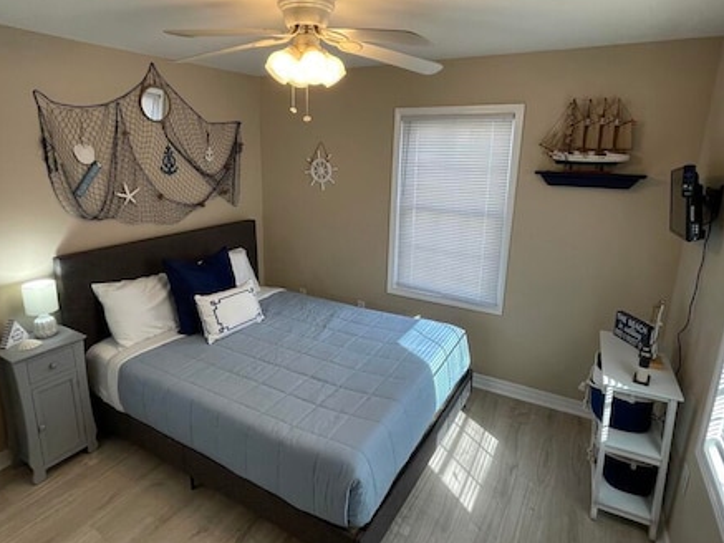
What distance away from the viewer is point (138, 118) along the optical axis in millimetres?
2824

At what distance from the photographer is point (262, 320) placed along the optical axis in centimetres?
305

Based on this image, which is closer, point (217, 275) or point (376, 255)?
point (217, 275)

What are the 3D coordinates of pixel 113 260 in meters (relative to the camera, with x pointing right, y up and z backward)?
(-1.69, 0.09, -2.78)

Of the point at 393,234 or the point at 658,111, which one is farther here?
the point at 393,234

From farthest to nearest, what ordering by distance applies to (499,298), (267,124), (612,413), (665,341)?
(267,124)
(499,298)
(665,341)
(612,413)

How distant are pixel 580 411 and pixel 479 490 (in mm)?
1167

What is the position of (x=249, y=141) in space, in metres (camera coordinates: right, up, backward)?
(-1.06, 1.24, -3.78)

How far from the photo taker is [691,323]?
2218 mm

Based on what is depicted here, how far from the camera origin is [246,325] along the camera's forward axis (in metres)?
2.93

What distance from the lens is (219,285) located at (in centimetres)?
301

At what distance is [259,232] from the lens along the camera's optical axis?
13.6 ft

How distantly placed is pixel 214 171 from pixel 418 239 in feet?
6.00

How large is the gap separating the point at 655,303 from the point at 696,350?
2.42 ft

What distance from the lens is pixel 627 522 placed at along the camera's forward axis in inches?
89.7

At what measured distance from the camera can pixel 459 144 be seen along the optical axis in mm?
3072

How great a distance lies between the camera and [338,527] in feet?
6.01

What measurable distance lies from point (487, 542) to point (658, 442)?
1.00m

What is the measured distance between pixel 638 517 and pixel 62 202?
368 centimetres

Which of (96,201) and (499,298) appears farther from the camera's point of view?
(499,298)

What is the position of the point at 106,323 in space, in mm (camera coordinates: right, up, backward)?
(-1670, -324, -2708)

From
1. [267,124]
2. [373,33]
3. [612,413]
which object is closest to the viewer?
[373,33]

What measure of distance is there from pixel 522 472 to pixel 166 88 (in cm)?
354
